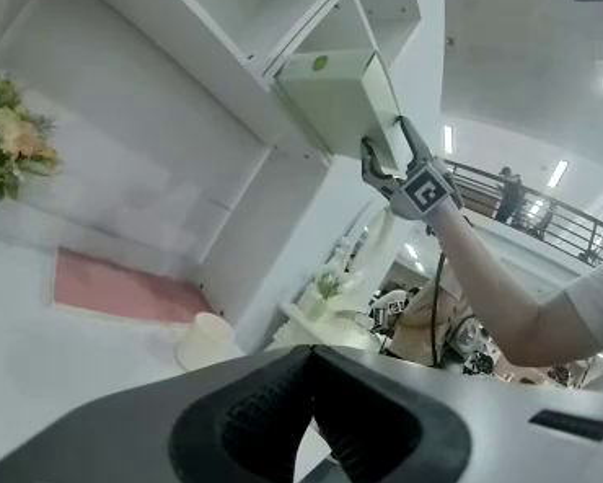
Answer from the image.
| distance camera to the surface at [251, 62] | 372 mm. |
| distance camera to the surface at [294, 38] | 363 mm. |
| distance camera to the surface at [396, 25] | 611 mm. |
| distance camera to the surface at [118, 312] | 406 mm. |
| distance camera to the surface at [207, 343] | 417 mm. |
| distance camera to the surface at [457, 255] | 325 mm. |
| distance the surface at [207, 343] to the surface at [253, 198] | 431 mm. |
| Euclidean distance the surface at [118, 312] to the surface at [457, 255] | 597 mm. |
